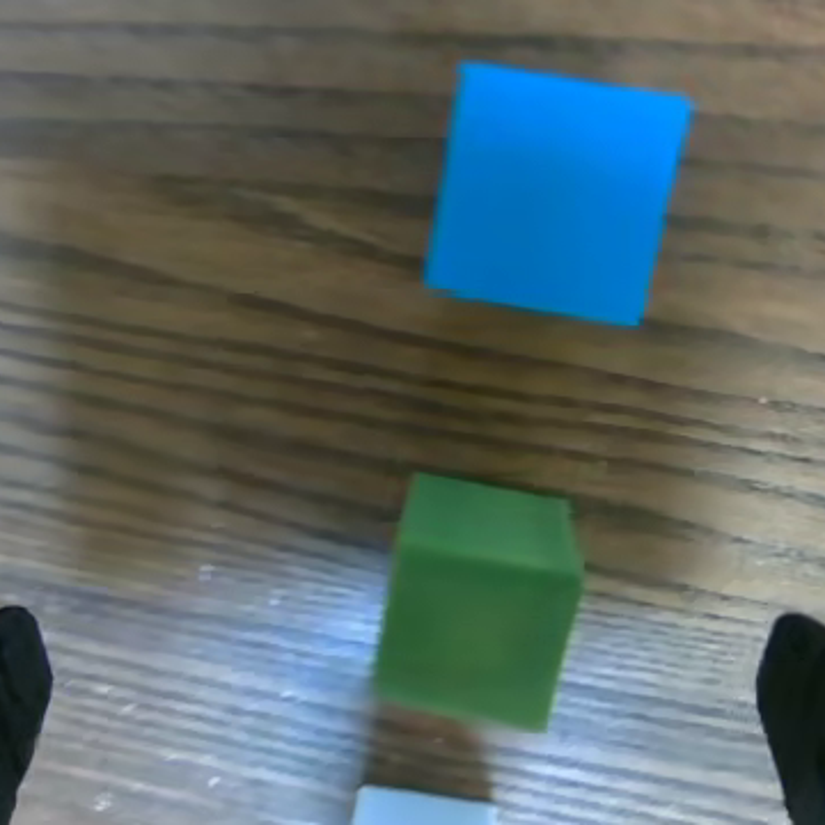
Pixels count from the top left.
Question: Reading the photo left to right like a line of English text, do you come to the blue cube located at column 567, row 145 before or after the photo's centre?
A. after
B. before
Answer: A

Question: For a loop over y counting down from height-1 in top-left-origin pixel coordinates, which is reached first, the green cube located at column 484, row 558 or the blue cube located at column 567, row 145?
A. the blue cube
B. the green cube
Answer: B

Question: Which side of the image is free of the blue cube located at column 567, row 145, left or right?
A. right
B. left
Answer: B

